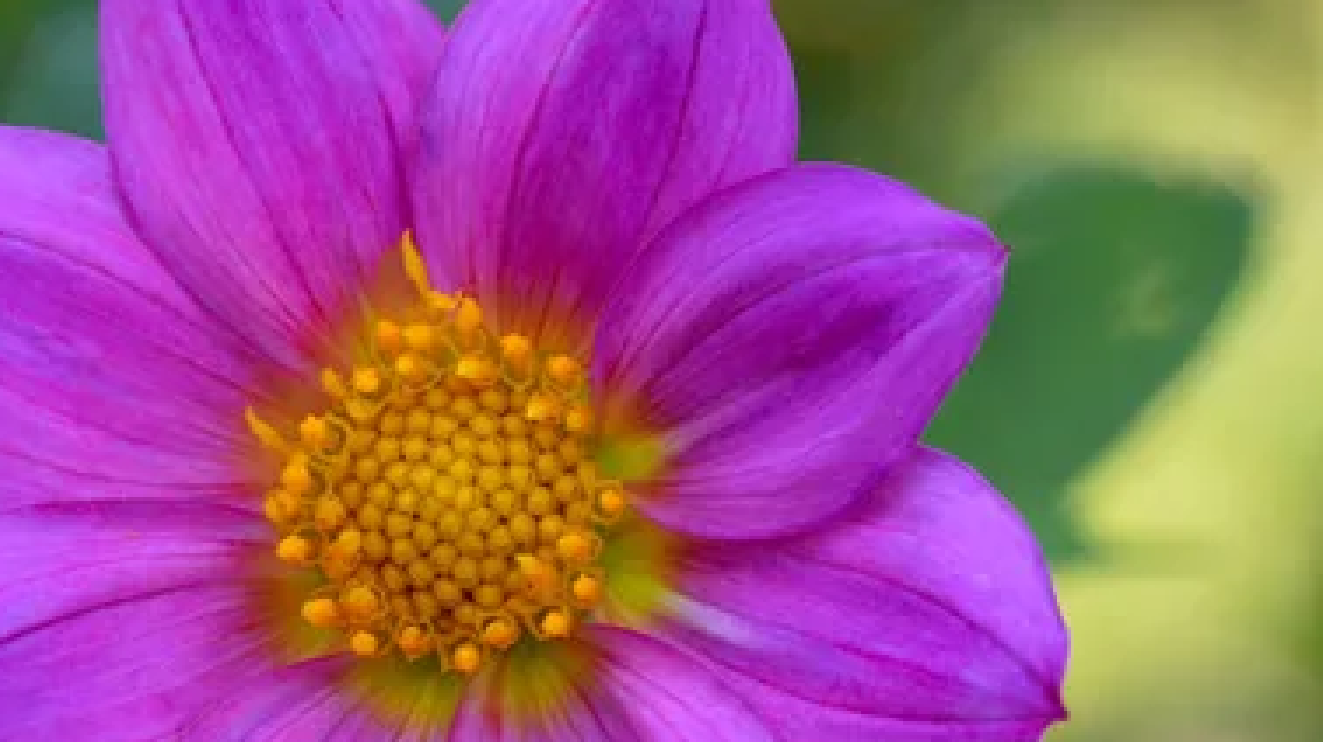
width (the flower disc floret) = 20 millimeters
viewer distance to the flower disc floret = 239 millimeters
